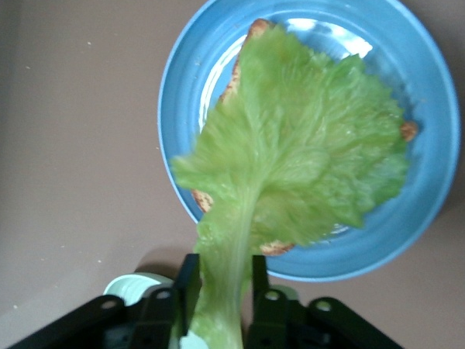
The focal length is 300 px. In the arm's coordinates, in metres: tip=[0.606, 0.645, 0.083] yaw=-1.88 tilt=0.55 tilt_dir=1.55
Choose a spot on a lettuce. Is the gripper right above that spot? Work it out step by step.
Lettuce: pixel (301, 151)
Going straight down, the gripper lands at: (288, 213)
Gap right in the image ≈ 0.029 m
Gap up in the image ≈ 0.064 m
Image right, in the arm's axes = (cos(yaw), sin(yaw)) = (cos(-1.88), sin(-1.88)) = (-0.304, -0.953)
Image up, in the arm's axes = (-sin(yaw), cos(yaw)) = (0.953, -0.304)
Move = gap right · image right + gap up · image up = 0.029 · (-0.304, -0.953) + 0.064 · (0.953, -0.304) = (0.052, -0.047) m
New position = tip + move = (0.606, 0.645) + (0.052, -0.047) = (0.658, 0.598) m
Length of the move = √(0.052² + (-0.047)²) = 0.070 m
Lined up (within 0.02 m)? 0.070 ≥ 0.02, so no
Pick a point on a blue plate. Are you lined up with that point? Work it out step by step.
Blue plate: pixel (342, 15)
Going straight down, the gripper lands at: (288, 213)
Gap right in the image ≈ 0.035 m
Gap up in the image ≈ 0.137 m
Image right, in the arm's axes = (cos(yaw), sin(yaw)) = (cos(-1.88), sin(-1.88)) = (-0.304, -0.953)
Image up, in the arm's axes = (-sin(yaw), cos(yaw)) = (0.953, -0.304)
Move = gap right · image right + gap up · image up = 0.035 · (-0.304, -0.953) + 0.137 · (0.953, -0.304) = (0.120, -0.075) m
New position = tip + move = (0.606, 0.645) + (0.120, -0.075) = (0.726, 0.570) m
Length of the move = √(0.120² + (-0.075)²) = 0.142 m
Lined up (within 0.02 m)? 0.142 ≥ 0.02, so no
